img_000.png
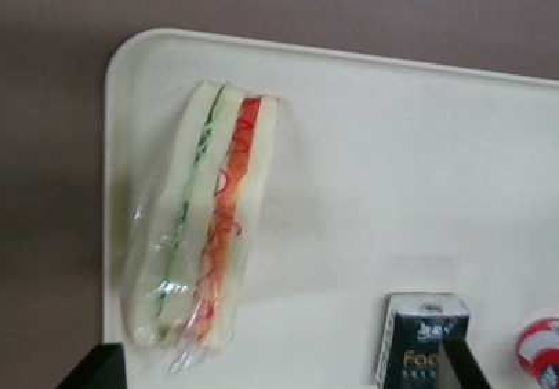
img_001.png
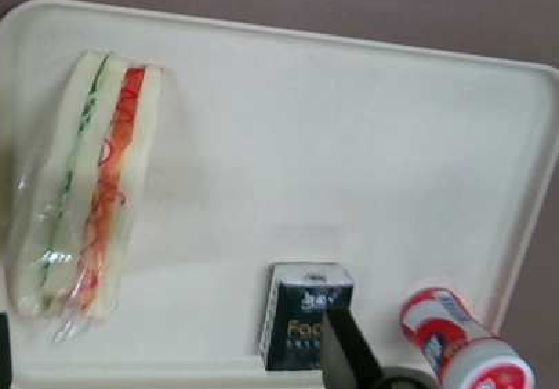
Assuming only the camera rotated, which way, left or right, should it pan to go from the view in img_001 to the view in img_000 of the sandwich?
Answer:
Left.
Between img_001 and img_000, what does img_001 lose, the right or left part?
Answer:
Left.
